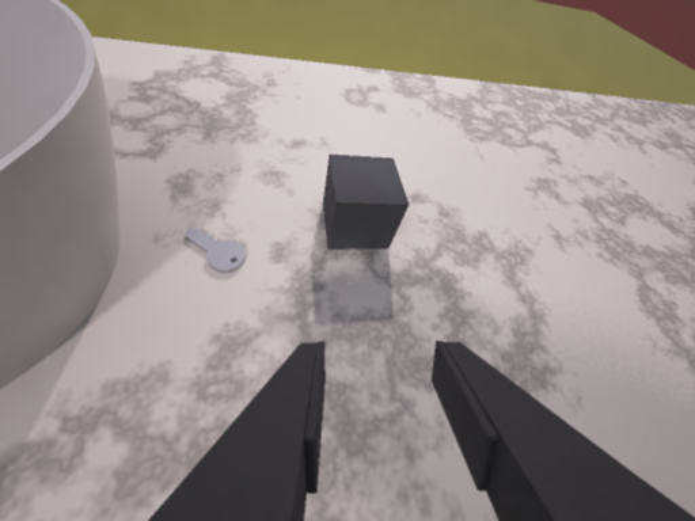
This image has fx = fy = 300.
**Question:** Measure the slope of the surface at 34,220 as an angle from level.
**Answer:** About 75°.

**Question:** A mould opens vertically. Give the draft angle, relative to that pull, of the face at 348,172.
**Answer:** About 90°.

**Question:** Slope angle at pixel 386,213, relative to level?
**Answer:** About 90°.

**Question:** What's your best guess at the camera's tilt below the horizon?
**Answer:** About 54°.

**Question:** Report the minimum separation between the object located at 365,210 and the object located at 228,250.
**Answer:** About 5.0 cm.

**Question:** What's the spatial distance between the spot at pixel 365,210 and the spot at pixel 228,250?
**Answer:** About 8.3 cm.

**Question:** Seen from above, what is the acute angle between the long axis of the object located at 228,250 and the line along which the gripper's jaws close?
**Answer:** About 33°.

